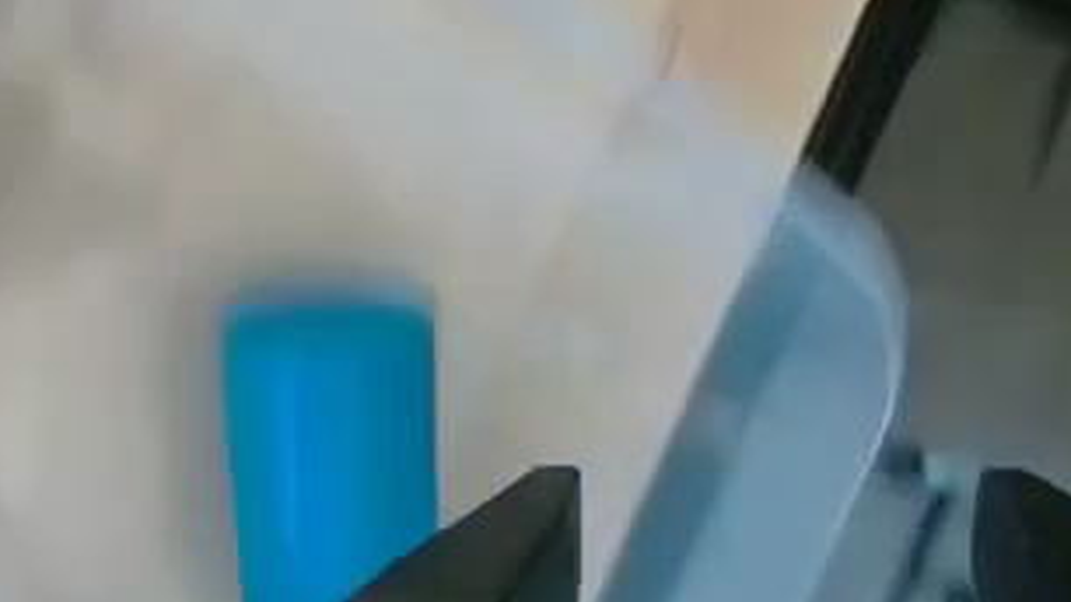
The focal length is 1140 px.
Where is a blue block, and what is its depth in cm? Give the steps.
Pixel: (330, 453)
Endpoints: (230, 476), (433, 472)
Size in pixels = √((433 - 230)² + (476 - 472)²) = 203 px
Physical size ≈ 3.3 cm
Distance from the camera = focal length × physical size / size in pixels = 1140 × 3.3 / 203 = 18.5 cm
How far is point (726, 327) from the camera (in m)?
0.271
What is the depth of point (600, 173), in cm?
23.4
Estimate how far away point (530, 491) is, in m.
0.099
